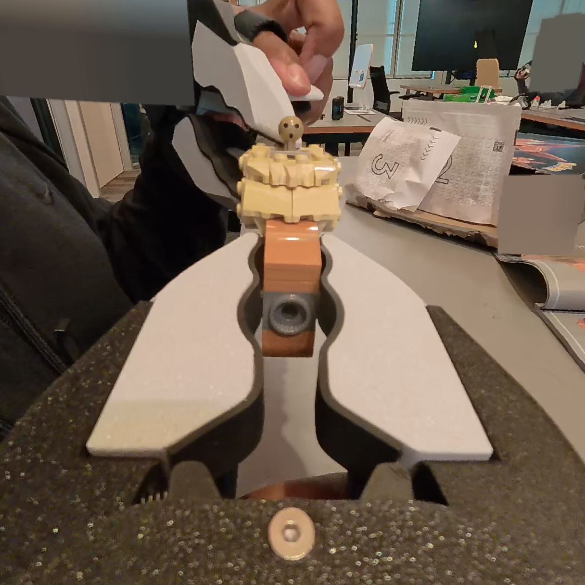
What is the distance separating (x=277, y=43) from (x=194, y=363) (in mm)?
183

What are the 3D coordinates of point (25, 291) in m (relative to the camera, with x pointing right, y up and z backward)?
(-0.125, 0.002, -0.181)

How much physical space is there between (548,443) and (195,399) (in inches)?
2.41

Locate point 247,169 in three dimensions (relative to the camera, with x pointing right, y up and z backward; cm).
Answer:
(-1.6, 4.4, -13.4)

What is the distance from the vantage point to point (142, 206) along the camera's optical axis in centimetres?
31.1

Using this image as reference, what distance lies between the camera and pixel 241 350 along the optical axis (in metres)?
0.082

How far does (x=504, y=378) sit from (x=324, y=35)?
22.5 centimetres

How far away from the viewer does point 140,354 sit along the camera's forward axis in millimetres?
81

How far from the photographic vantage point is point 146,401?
72mm

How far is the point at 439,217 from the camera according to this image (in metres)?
0.517

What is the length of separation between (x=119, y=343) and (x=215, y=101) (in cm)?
17.2

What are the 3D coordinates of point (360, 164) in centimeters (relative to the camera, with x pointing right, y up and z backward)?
(9.9, 19.3, -56.1)

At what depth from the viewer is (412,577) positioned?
4.9 centimetres

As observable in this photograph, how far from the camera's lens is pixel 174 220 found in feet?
1.018

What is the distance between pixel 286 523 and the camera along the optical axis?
0.178 ft

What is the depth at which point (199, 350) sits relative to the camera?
0.082m
